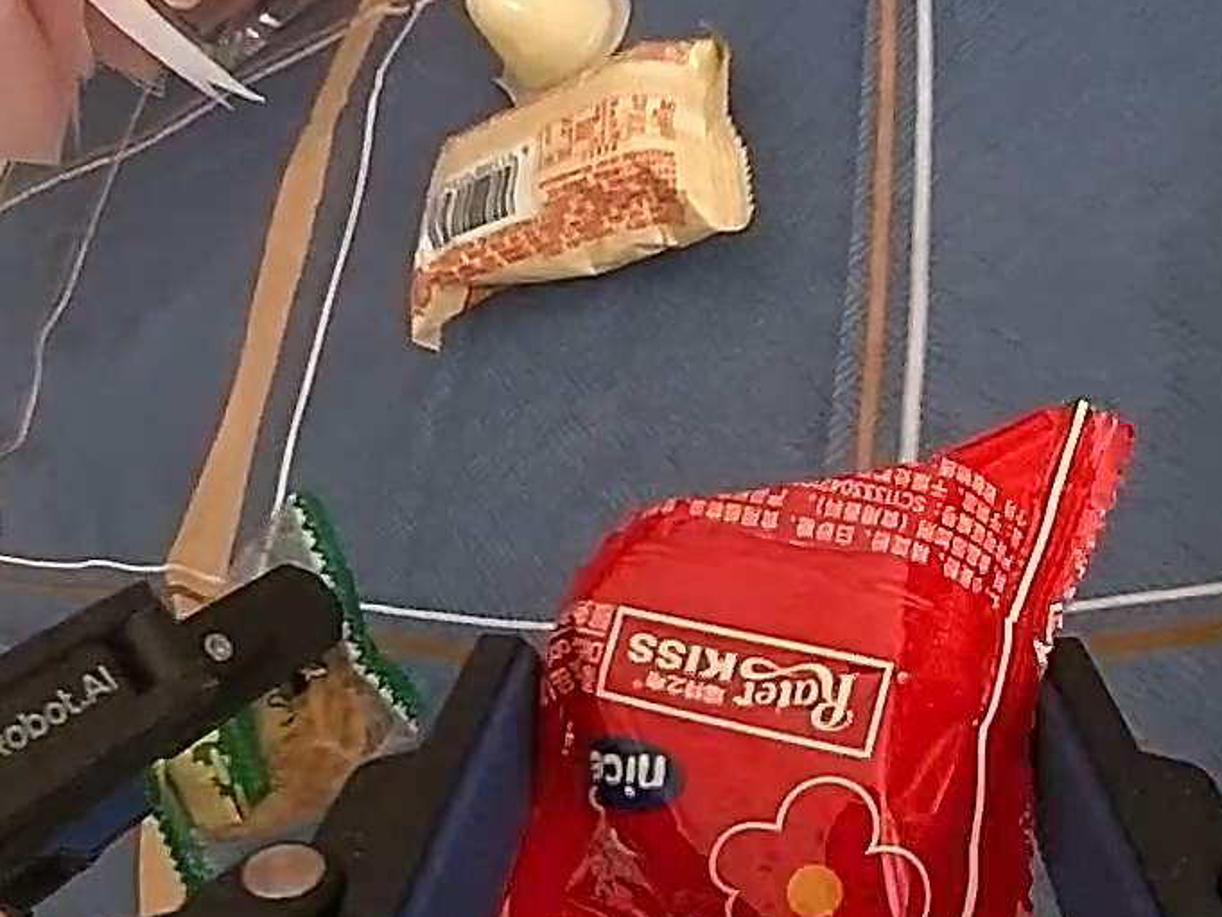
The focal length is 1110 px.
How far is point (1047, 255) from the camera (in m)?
0.22
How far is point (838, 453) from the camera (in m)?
0.23
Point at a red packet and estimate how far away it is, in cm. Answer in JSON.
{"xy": [792, 686], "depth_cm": 9.7}
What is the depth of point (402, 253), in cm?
32.6
